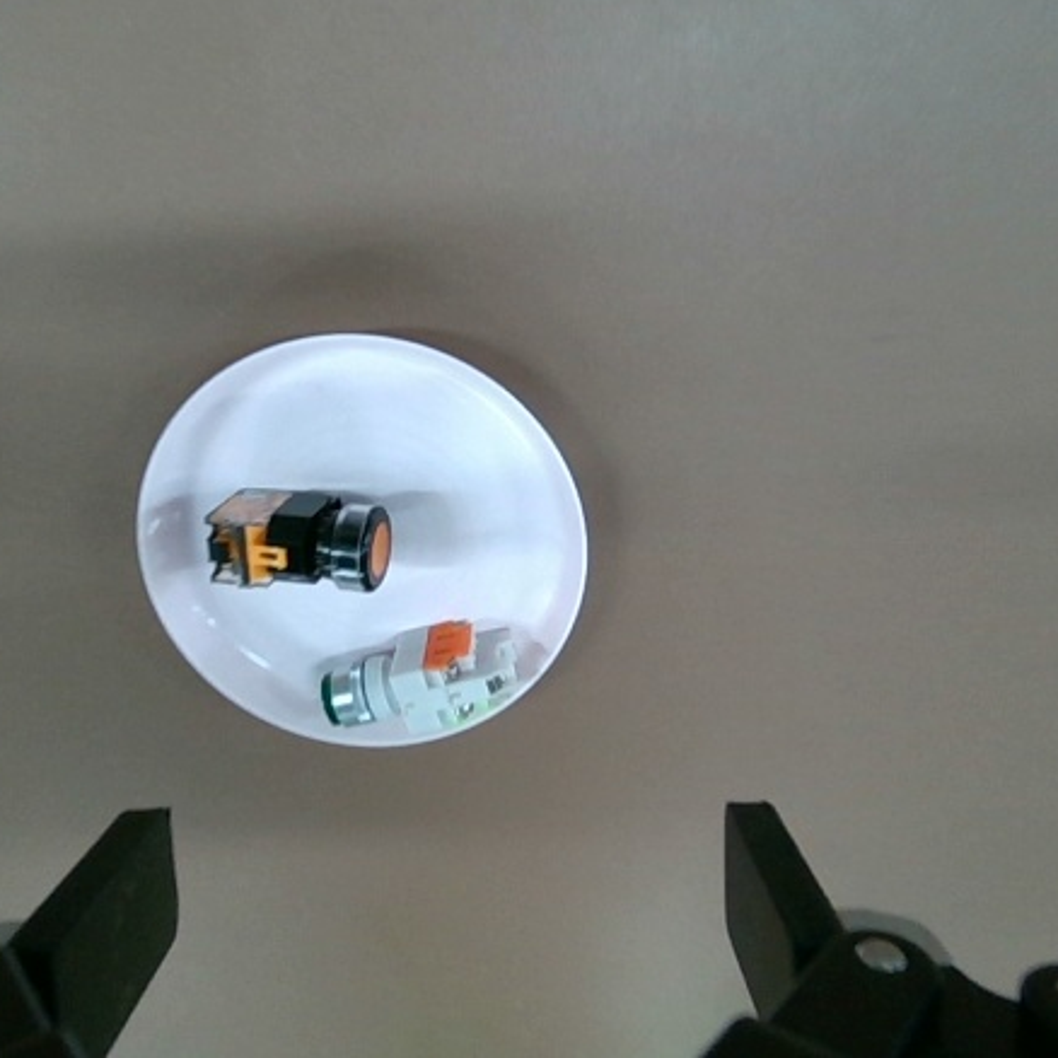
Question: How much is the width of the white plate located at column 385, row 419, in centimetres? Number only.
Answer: 18.3

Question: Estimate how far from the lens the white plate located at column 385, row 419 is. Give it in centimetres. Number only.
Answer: 37.7

